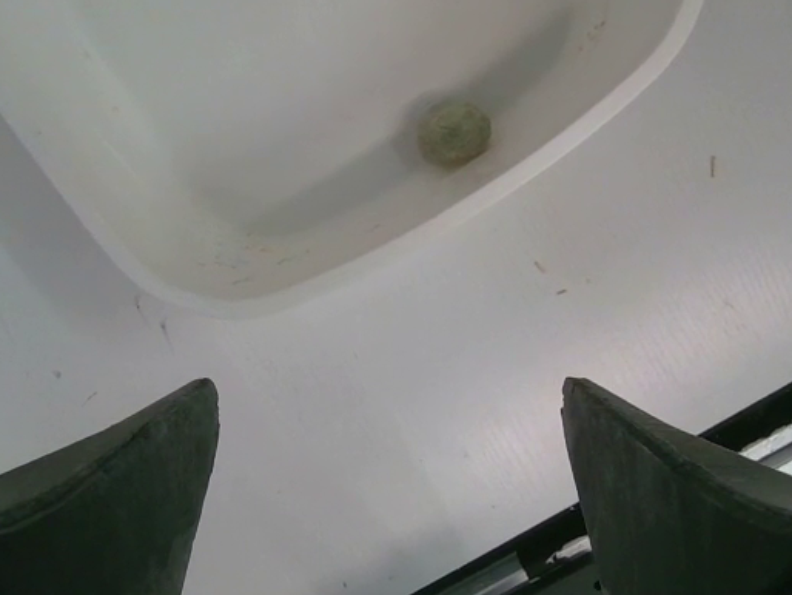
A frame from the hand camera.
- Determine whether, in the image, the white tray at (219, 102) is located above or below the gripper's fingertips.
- The white tray at (219, 102) appears above the gripper's fingertips in the image.
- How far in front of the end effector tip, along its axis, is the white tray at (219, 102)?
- 204mm forward.
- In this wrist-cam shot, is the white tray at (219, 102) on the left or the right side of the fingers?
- Looks like left.
